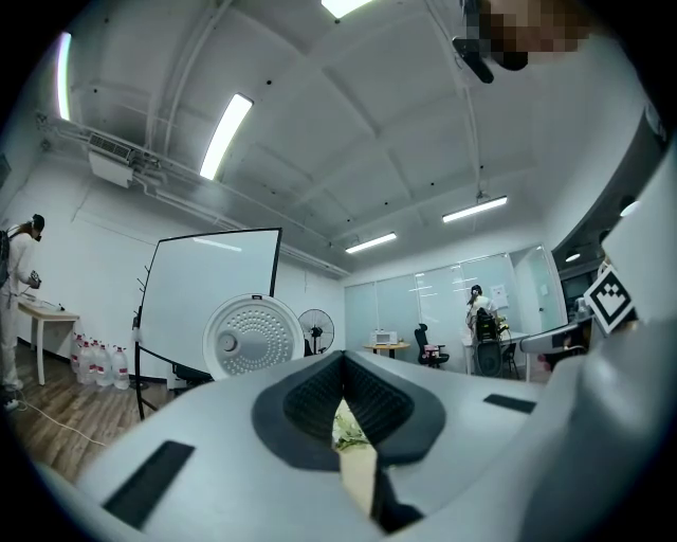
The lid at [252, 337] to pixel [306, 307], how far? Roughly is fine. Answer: 3.6 metres
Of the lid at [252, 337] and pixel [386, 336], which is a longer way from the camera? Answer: pixel [386, 336]
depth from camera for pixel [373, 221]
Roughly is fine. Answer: 3.5 metres
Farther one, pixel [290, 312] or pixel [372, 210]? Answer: pixel [372, 210]
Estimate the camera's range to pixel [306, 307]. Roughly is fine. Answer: 3.8 metres
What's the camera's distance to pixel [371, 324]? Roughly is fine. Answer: 4.0 metres
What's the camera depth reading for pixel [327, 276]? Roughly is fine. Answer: 4.6 metres
